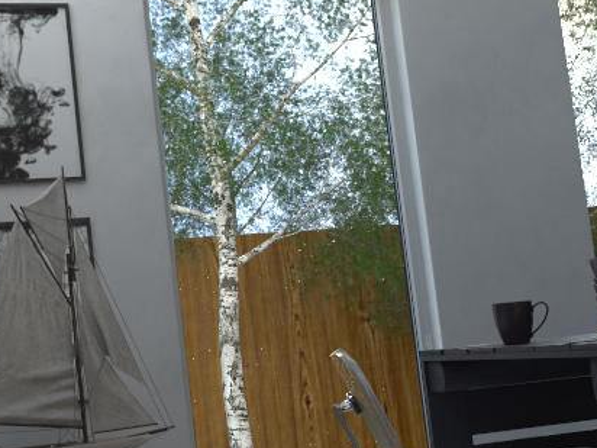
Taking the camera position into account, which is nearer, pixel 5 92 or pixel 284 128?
pixel 5 92

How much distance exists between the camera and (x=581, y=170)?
16.2 feet

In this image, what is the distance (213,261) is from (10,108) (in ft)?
2.86

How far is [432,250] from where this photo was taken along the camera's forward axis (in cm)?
459

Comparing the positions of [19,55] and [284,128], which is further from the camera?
[284,128]

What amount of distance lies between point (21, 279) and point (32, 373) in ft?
0.85

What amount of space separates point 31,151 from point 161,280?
1.95ft

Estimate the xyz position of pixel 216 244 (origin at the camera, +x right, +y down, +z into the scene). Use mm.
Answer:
(-283, 69, 4306)

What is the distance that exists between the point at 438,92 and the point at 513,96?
0.32 m

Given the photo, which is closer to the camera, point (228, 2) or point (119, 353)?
point (119, 353)

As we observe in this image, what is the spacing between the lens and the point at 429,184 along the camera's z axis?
4617 mm

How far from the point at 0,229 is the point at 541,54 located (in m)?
2.19

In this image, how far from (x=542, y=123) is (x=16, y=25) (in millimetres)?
2012

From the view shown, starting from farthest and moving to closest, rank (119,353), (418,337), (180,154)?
(418,337)
(180,154)
(119,353)

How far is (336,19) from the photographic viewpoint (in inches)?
182

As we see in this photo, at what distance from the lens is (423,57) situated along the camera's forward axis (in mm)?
4672

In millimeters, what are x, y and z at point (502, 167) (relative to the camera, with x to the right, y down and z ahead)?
(717, -206, 4770)

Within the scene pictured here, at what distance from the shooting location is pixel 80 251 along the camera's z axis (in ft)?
11.5

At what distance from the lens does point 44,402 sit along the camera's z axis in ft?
11.2

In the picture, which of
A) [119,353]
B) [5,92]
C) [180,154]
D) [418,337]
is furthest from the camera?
[418,337]

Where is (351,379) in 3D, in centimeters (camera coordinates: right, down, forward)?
(12, 38, 315)

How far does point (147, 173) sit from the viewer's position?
412 cm

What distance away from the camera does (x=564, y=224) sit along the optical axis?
192 inches
